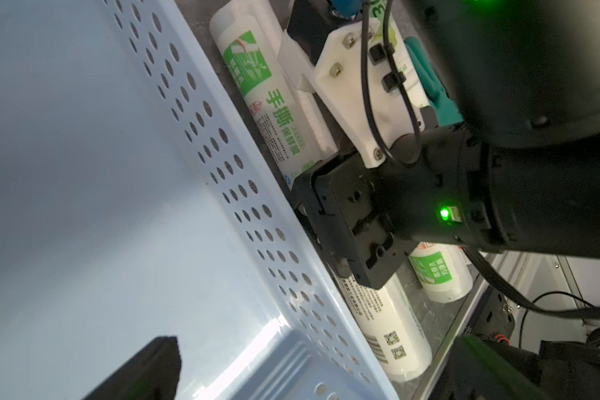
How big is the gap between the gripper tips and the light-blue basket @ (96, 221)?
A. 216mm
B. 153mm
B
